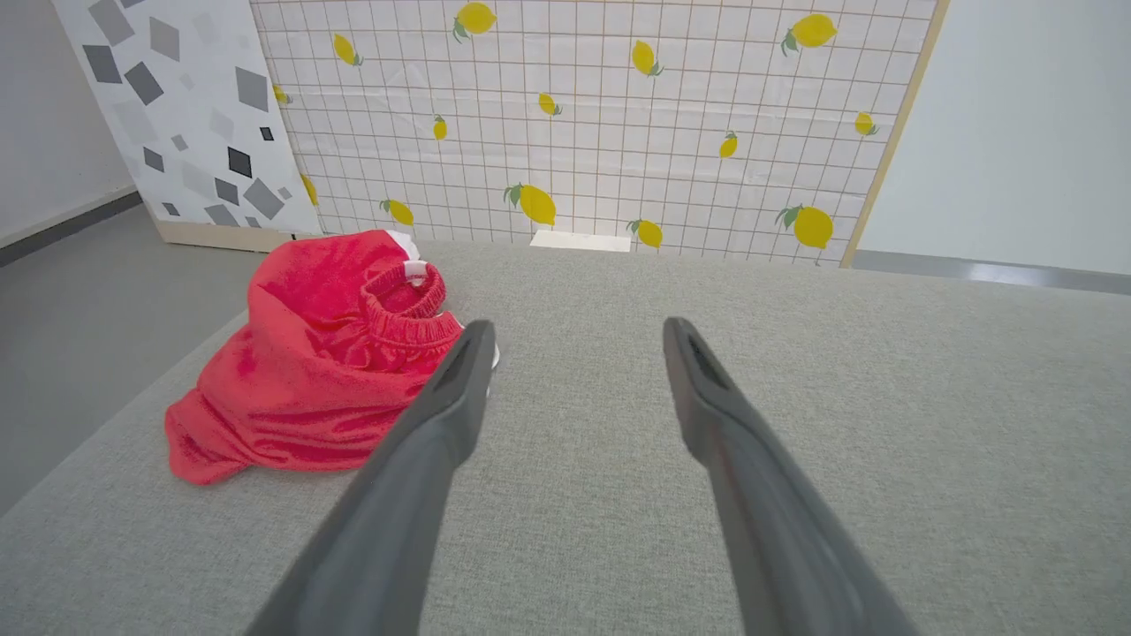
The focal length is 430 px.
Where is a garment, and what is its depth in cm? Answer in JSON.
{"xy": [307, 385], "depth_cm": 21.3}
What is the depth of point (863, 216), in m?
0.851
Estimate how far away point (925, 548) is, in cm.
19.7
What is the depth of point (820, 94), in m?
0.754
